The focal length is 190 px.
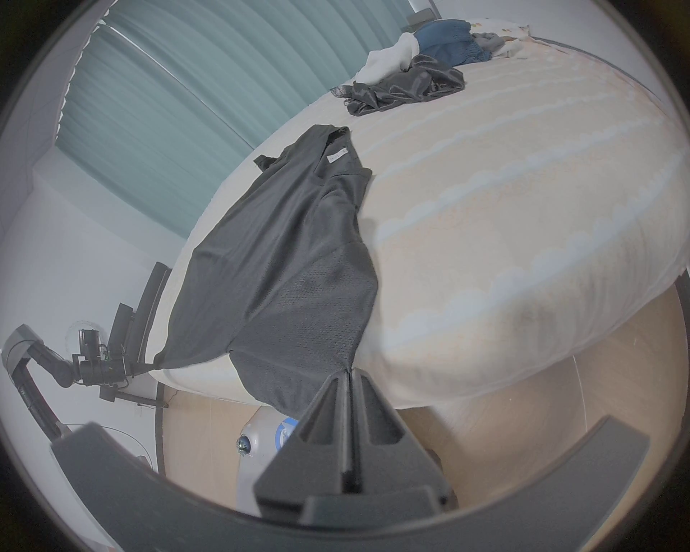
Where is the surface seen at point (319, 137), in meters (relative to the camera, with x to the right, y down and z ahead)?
(-0.048, -0.267, 0.306)

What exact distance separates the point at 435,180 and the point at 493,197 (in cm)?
5.1

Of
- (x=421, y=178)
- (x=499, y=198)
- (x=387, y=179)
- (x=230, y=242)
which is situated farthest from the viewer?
(x=230, y=242)

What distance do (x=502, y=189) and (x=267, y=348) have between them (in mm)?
218

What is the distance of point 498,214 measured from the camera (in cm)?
9.7

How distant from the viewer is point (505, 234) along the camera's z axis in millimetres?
91

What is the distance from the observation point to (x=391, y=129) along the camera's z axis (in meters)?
0.216

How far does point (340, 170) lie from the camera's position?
0.220m

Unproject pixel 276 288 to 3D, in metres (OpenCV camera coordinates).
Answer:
(-0.067, 0.012, 0.177)

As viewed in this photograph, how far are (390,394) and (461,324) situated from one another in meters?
0.066

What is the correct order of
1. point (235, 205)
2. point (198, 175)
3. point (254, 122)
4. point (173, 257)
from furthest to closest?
point (173, 257)
point (198, 175)
point (254, 122)
point (235, 205)

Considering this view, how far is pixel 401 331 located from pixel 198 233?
3.222 feet

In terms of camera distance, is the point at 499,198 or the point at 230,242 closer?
the point at 499,198

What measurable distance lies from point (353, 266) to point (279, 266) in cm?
9.8

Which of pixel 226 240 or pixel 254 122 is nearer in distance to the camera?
pixel 226 240

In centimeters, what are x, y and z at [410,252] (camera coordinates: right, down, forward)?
(4.5, -1.7, 12.3)

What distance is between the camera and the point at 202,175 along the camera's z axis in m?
1.439

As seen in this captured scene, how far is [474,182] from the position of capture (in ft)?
0.381

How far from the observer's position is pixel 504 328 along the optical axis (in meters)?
0.079

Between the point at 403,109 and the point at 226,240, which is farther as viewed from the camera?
the point at 226,240

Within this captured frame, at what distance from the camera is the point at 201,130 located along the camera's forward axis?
108.8 cm

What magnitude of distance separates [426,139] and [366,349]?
22.0cm

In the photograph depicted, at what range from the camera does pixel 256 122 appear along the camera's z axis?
116.8cm
